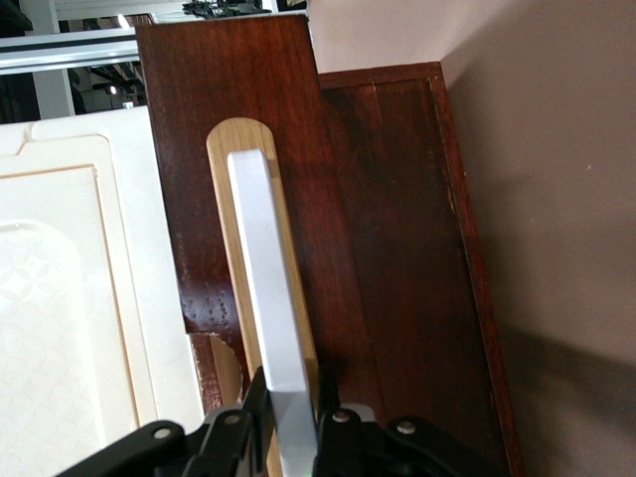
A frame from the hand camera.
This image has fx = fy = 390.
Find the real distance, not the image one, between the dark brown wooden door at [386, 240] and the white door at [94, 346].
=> The dark brown wooden door at [386, 240] and the white door at [94, 346] sit about 20.1 centimeters from each other.
